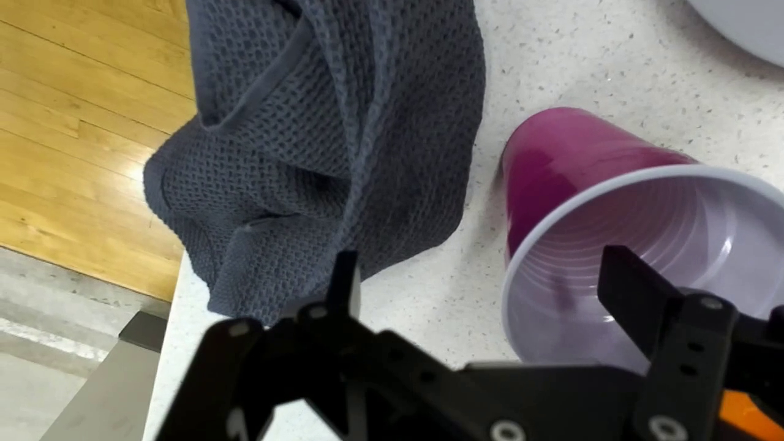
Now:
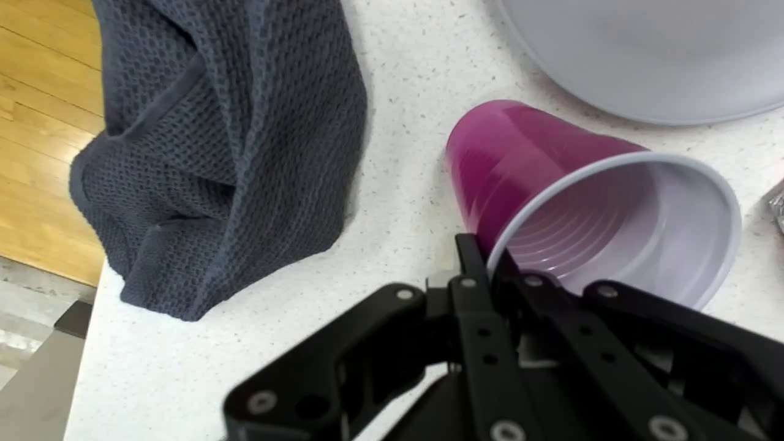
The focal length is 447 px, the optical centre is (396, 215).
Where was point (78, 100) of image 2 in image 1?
[137, 115]
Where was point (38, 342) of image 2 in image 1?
[104, 351]
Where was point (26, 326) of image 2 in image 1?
[93, 337]
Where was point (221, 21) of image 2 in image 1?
out of view
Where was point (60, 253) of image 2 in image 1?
[123, 265]
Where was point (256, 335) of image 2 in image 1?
hidden
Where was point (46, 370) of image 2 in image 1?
[113, 379]
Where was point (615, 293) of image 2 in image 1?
on the gripper
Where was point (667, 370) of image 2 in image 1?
on the gripper
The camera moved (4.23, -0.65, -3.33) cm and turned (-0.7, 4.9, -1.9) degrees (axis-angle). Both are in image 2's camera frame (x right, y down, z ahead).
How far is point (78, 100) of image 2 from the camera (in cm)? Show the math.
Same point in image 1: (137, 115)
Lens distortion: small
Without the rotation = (137, 115) rotated by (0.7, -4.9, 1.9) degrees = (86, 94)
Parallax in x = 86 − 78 = 8 px, too small to triangulate
Depth by eye ≈ 111.6 cm
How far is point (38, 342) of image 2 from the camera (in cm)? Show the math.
Same point in image 1: (104, 351)
Lens distortion: small
Without the rotation = (104, 351) rotated by (0.7, -4.9, 1.9) degrees = (43, 342)
Parallax in x = 43 − 38 = 5 px, too small to triangulate
Depth by eye ≈ 149.3 cm
